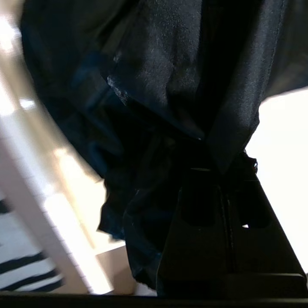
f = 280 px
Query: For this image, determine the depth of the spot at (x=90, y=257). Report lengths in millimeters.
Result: Its depth is about 340 millimeters.
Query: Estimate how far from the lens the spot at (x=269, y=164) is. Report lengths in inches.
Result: Estimated at 12.8 inches.
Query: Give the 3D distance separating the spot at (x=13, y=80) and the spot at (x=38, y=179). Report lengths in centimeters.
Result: approx 9.1 centimeters
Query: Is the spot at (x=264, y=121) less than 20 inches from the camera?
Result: yes
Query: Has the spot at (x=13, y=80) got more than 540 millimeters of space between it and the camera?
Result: no
